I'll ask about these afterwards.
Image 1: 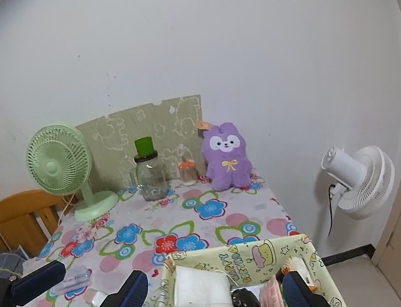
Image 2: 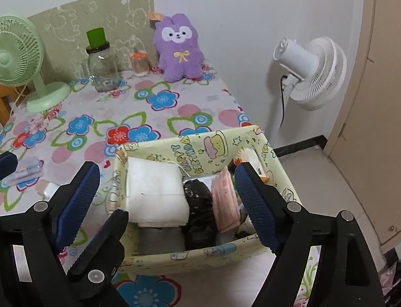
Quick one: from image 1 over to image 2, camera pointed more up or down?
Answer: down
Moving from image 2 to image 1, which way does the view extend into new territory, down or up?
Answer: up
